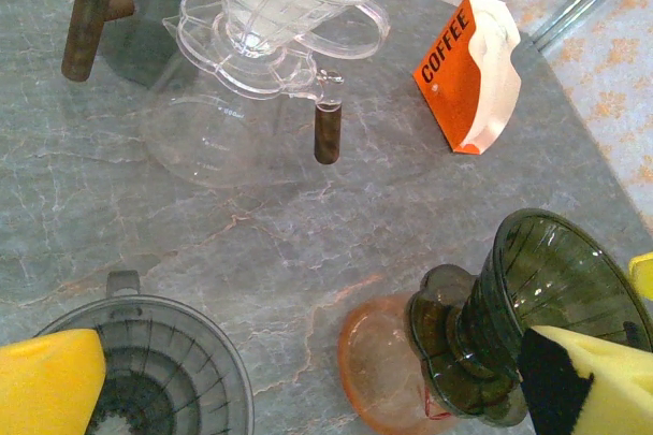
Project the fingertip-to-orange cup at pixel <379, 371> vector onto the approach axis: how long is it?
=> 0.16 m
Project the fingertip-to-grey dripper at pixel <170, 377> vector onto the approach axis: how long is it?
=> 0.08 m
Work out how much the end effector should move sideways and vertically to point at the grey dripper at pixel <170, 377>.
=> left by 0.07 m, then down by 0.11 m
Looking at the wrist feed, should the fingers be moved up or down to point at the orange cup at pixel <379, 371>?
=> down
